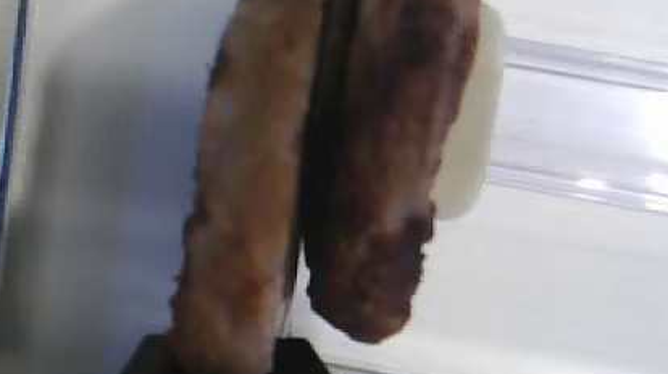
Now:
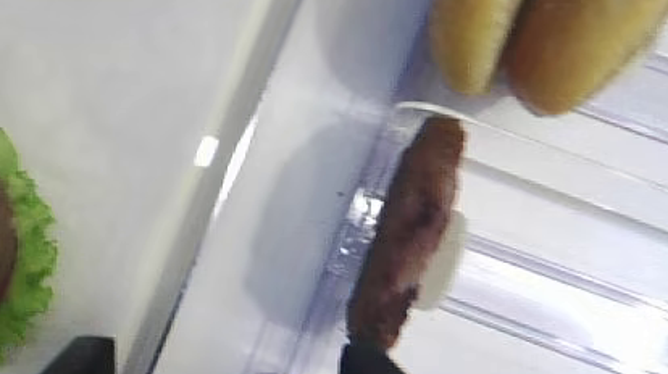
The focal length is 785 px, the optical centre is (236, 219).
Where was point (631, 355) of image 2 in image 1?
out of view
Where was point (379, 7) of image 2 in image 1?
out of view
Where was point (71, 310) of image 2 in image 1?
out of view
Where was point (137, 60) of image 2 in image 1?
out of view
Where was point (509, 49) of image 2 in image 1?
out of view
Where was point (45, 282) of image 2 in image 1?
out of view
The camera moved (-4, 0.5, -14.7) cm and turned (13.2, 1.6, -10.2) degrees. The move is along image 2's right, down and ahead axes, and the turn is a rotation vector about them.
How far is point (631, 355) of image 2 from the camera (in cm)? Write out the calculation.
In image 1: out of view, so can't triangulate
Depth by eye: about 33.3 cm
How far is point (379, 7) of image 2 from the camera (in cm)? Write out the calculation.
In image 1: out of view, so can't triangulate
Depth by eye: about 34.3 cm
